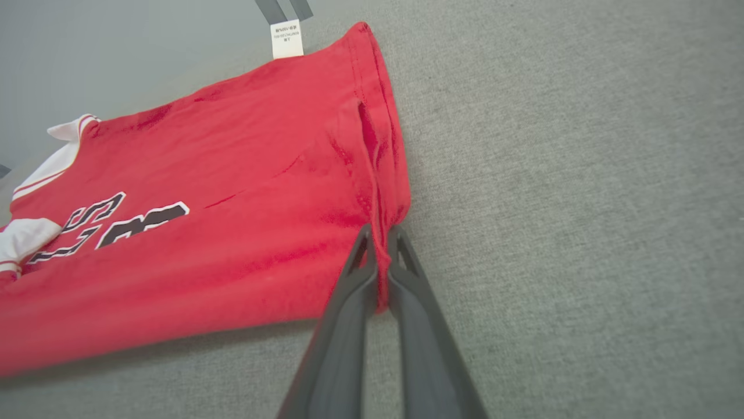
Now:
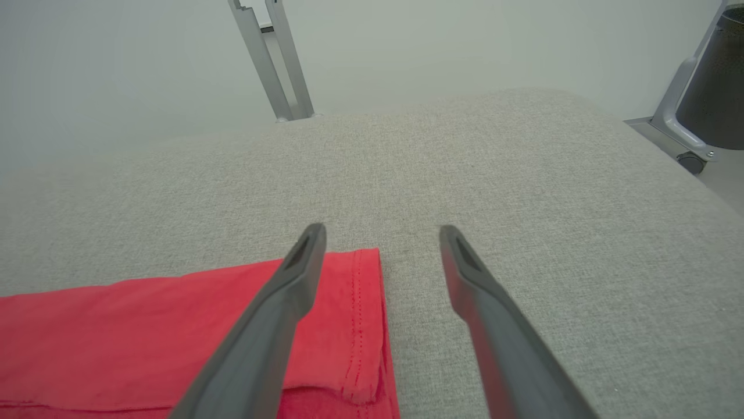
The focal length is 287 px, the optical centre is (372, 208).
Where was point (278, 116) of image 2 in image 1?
hidden
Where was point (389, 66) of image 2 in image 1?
out of view
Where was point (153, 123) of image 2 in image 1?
[161, 75]
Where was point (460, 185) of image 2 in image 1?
[498, 29]
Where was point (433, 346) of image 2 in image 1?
[482, 201]
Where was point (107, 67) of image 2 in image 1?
[100, 22]
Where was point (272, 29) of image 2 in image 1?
out of view
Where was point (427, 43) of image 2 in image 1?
out of view
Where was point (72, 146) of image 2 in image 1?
[95, 116]
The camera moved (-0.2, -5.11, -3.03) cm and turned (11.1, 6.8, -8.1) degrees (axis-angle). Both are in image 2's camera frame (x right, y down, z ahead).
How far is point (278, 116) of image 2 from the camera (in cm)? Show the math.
In image 1: hidden, so can't triangulate
Estimated depth ≈ 69.3 cm
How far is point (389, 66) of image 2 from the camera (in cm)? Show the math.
In image 1: out of view, so can't triangulate
Estimated depth ≈ 62.4 cm
